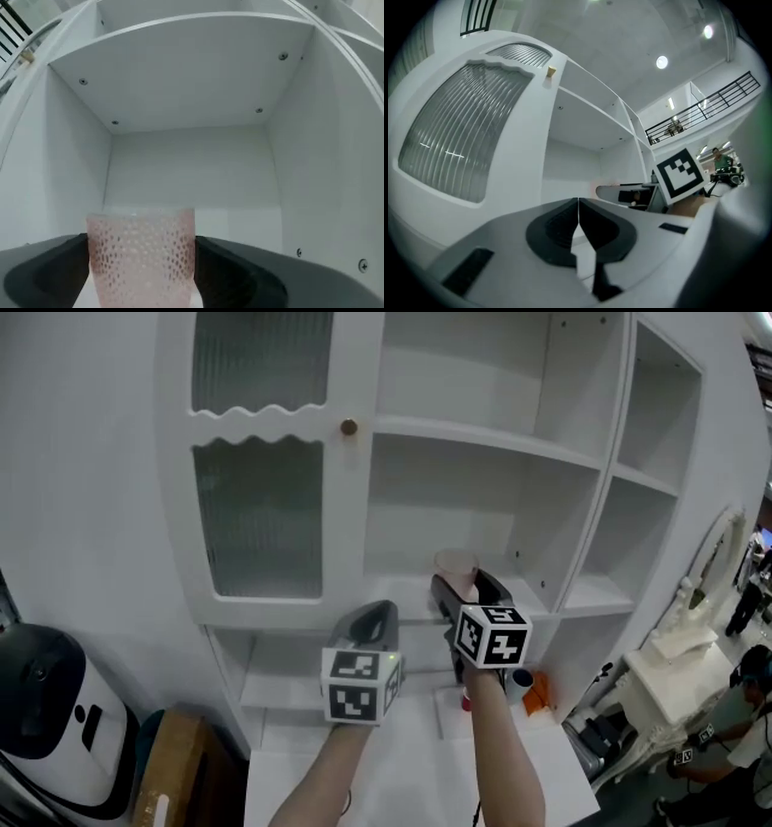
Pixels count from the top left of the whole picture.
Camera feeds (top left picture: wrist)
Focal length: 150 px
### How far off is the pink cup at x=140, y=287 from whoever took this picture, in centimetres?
Around 6.6 cm.

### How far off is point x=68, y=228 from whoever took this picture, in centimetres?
Around 18.0 cm.

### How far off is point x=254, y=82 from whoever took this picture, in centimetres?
Around 25.8 cm.

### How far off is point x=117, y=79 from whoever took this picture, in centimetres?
Around 21.6 cm.

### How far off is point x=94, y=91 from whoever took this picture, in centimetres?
Around 22.7 cm.

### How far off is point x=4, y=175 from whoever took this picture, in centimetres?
Around 8.7 cm.

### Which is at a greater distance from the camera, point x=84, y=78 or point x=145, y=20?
That would be point x=145, y=20.

